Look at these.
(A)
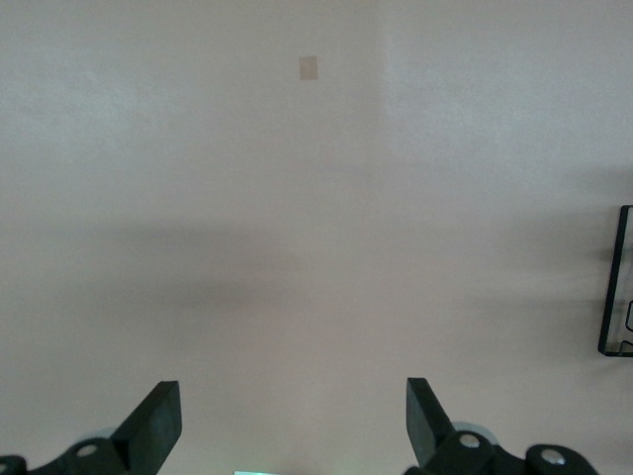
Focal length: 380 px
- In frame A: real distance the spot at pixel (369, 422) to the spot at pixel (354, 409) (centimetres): 3.3
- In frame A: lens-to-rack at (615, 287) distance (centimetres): 55.6
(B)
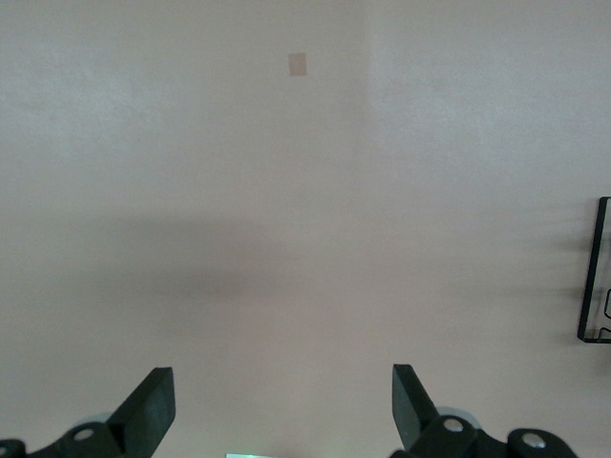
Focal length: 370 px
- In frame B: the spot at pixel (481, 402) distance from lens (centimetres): 60.3
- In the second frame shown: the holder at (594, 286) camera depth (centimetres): 55.9
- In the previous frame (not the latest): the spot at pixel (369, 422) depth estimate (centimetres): 61.1
